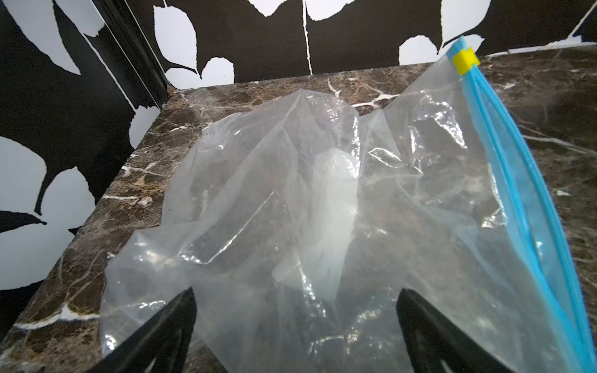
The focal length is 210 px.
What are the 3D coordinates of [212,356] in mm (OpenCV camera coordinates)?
(-54, 109, 139)

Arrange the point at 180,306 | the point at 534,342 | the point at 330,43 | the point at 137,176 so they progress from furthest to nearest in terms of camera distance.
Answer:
1. the point at 330,43
2. the point at 137,176
3. the point at 534,342
4. the point at 180,306

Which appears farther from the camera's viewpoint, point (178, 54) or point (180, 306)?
point (178, 54)

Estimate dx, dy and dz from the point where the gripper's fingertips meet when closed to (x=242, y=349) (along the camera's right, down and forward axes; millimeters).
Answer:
(-34, 55, 44)

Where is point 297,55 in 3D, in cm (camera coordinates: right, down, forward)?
(0.8, -21.2, 37.8)

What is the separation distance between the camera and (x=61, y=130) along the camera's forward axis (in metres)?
0.26

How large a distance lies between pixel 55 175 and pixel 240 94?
25.5 centimetres

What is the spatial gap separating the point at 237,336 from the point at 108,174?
0.31 metres

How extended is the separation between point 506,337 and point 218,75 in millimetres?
480

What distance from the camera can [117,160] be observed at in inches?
12.79

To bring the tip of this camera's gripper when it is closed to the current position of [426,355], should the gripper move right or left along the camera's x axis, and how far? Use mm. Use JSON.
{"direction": "right", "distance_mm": 51}

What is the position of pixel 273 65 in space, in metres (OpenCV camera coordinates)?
(-0.038, -0.201, 0.390)

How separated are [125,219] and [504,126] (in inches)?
12.74

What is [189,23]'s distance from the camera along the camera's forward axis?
1.133ft

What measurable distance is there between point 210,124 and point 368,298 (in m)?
0.28

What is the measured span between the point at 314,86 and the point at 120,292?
1.101 ft

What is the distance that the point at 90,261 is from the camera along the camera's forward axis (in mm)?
192

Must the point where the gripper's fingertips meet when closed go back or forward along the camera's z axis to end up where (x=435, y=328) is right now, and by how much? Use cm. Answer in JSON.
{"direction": "back", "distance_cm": 2.4}

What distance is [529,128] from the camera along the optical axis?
0.757 feet

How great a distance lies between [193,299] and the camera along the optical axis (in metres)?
0.10

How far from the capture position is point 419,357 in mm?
81

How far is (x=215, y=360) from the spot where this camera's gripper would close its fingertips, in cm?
9.0

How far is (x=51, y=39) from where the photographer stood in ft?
0.83

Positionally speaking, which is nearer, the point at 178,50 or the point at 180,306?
the point at 180,306

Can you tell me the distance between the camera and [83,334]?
156 mm

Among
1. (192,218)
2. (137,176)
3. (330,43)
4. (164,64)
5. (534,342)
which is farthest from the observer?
(164,64)

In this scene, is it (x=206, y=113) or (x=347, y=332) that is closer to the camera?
(x=347, y=332)
